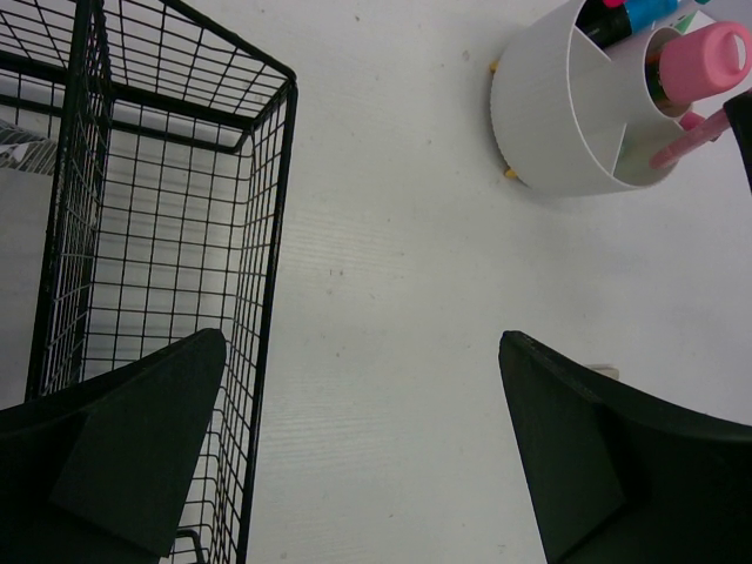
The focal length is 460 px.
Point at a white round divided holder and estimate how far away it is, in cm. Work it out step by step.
Pixel: (568, 122)
Edge pixels: (491, 97), (650, 97)
Apparent span = 650 - 491 = 159 px
Physical span ~ 10.9 cm
Distance = focal length * physical span / apparent span = 460 * 10.9 / 159 = 31.5 cm
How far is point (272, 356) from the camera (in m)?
0.31
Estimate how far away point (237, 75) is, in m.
0.29
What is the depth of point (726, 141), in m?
0.56
